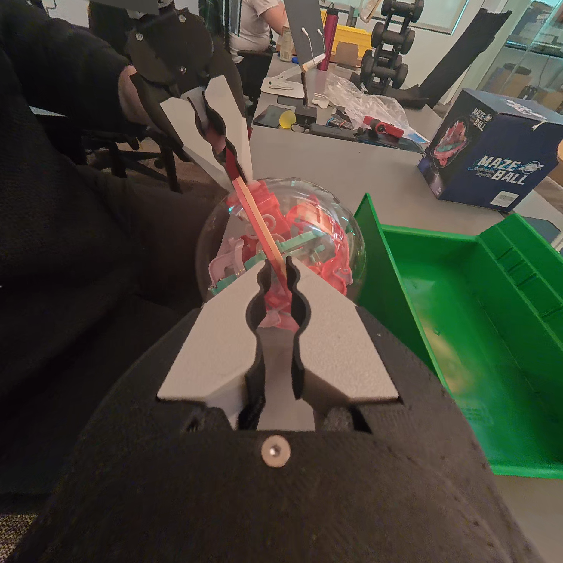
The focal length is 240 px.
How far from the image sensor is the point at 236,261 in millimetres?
165

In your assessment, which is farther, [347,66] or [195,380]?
[347,66]

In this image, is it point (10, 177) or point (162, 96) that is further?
point (162, 96)

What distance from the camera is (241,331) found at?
83 mm

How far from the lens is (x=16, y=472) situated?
23.1cm

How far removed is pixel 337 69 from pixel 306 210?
64.09 inches

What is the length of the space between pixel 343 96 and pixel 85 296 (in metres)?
0.924

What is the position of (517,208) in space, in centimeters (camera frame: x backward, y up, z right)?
(-57.0, 16.7, 54.4)

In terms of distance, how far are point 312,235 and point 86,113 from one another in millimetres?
354

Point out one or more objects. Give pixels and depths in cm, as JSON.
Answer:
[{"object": "bin", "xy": [458, 308], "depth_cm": 34.1}]

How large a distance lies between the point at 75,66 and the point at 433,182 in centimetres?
64.8

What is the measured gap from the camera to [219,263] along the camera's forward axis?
173 millimetres

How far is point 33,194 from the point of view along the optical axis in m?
0.180

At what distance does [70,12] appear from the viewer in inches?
109.02

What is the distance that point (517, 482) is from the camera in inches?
8.60

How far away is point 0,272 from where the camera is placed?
0.149 meters

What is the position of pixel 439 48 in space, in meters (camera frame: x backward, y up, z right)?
(-3.933, 3.691, 2.504)

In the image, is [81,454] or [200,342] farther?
[200,342]
